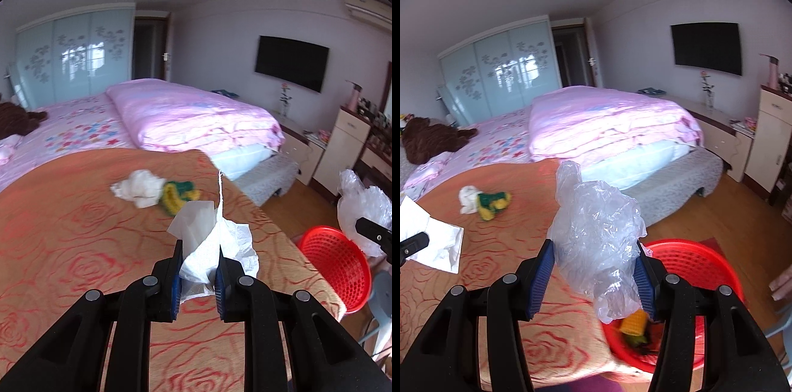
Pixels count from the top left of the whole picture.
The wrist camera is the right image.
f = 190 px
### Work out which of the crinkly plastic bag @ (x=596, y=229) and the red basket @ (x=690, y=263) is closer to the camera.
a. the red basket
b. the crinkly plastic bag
b.

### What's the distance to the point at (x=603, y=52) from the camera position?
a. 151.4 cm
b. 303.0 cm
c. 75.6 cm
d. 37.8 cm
b.

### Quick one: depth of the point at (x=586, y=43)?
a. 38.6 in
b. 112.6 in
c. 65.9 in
b.

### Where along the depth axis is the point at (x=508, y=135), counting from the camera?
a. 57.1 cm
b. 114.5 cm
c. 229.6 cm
b.

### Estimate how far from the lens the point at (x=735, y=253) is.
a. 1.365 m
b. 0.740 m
b.

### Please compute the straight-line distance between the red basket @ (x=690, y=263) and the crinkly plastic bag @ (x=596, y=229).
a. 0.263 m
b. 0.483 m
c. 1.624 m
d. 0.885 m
a.

